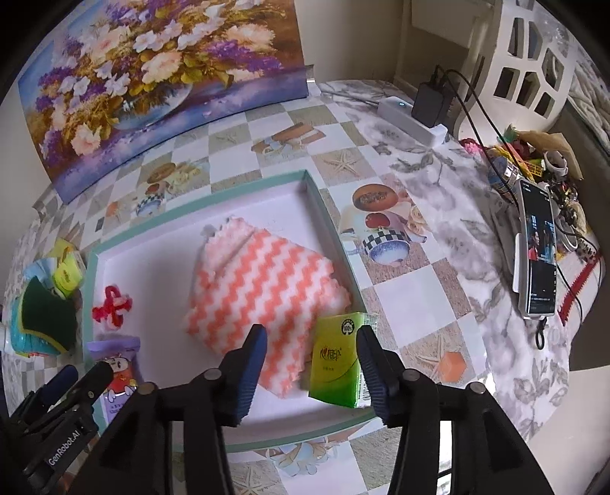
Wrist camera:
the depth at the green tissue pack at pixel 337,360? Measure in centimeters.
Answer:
14.5 centimeters.
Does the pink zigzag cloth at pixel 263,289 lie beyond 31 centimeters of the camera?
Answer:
No.
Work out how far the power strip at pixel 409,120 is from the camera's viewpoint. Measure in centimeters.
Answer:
27.8 centimeters.
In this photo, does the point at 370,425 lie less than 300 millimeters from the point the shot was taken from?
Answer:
Yes.
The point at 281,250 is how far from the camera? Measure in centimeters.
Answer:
19.9 centimeters.
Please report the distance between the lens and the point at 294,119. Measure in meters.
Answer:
0.309 meters.
